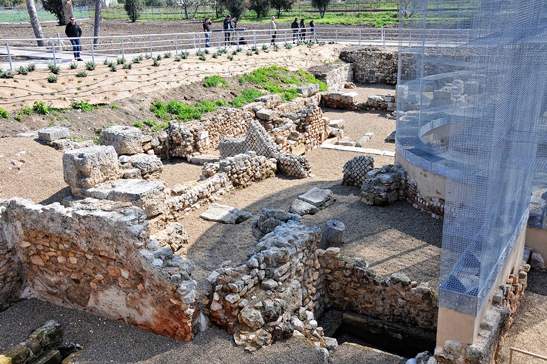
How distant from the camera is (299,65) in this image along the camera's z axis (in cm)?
2502

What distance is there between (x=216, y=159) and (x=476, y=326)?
31.6 feet

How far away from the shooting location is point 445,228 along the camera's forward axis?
5707 mm

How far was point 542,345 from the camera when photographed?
687 centimetres

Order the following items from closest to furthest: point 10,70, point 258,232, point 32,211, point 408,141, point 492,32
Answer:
point 492,32, point 32,211, point 258,232, point 408,141, point 10,70

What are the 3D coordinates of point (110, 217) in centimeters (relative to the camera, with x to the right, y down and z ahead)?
(-206, 45, 629)

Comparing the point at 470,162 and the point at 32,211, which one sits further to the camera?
the point at 32,211

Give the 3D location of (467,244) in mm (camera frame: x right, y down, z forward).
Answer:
(2233, 724, 5750)

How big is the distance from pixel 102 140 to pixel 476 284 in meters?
10.2

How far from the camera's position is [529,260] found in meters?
8.71

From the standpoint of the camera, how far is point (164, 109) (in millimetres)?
16312

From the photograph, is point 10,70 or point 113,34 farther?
point 113,34

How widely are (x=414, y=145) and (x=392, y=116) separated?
1062 cm

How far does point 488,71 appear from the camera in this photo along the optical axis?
18.2 feet

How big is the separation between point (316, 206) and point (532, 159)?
171 inches

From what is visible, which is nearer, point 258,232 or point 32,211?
point 32,211

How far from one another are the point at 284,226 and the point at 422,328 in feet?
8.44

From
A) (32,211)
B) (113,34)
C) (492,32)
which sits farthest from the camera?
(113,34)

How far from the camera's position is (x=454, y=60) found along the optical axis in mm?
9789

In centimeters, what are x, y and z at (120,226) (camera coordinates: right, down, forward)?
(-190, 55, 620)

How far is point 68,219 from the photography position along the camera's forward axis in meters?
6.61

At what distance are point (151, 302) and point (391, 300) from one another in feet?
11.7

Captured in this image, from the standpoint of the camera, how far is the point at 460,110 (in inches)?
292
